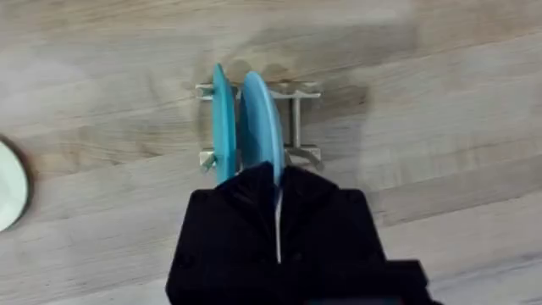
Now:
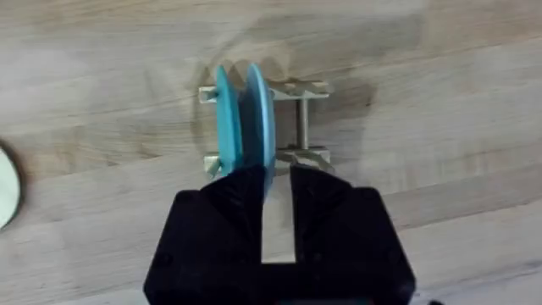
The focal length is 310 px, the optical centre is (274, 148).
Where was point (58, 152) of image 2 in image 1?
[64, 152]
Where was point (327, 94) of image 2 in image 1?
[318, 93]
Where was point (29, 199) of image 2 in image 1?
[36, 198]
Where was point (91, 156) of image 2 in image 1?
[95, 155]
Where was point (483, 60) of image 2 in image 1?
[471, 58]
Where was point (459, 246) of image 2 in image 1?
[454, 239]
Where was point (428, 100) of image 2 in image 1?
[420, 97]
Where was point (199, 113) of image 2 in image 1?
[198, 113]
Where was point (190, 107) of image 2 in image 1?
[190, 107]
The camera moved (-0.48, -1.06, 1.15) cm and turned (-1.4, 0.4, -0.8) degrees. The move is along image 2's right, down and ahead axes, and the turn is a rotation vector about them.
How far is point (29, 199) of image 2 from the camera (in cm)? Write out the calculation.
Match in image 1: (36, 198)
Lens distortion: small
Without the rotation = (36, 198) rotated by (1.4, -0.4, 0.8) degrees = (33, 187)
Disparity in y = 187 - 199 = -12 px
Pixels from centre = 187 - 148 = 39 px
Depth = (focal length * move down - pixels from centre * move ahead) / disparity = (310 * (-1.06) - 39 * 1.15) / (-12) = (-328.6 - 44.85) / (-12) = -373.45 / (-12) = 31.1 cm
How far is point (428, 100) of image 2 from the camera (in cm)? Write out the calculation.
Match in image 1: (420, 97)
Lens distortion: small
Without the rotation = (420, 97) rotated by (1.4, -0.4, 0.8) degrees = (419, 91)
Disparity in x = 419 - 428 = -9 px, too small to triangulate
Estimated depth ≈ 32.8 cm
